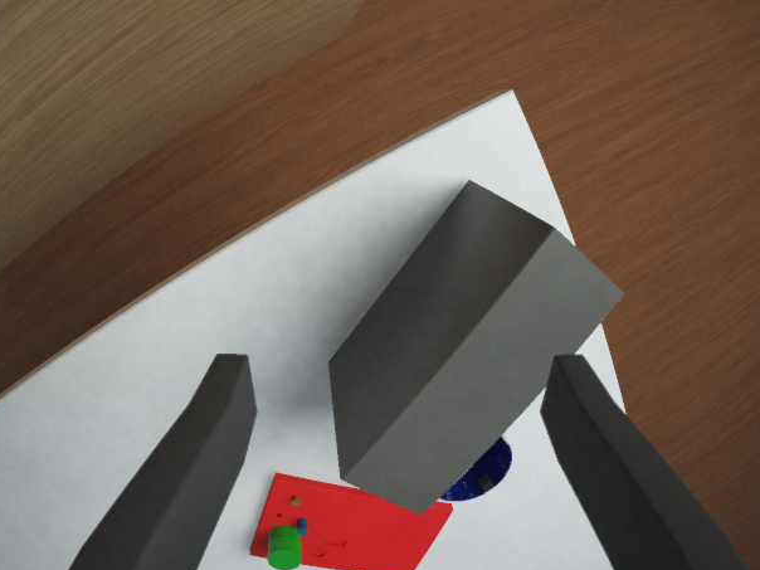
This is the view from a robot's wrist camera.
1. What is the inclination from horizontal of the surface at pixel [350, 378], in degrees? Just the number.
90
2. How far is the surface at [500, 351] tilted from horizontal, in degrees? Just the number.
0
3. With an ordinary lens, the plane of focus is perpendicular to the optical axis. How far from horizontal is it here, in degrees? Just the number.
22
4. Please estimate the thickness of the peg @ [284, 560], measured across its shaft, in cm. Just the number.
3.6
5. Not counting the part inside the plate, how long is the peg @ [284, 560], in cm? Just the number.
3.7
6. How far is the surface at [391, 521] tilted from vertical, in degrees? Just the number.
90
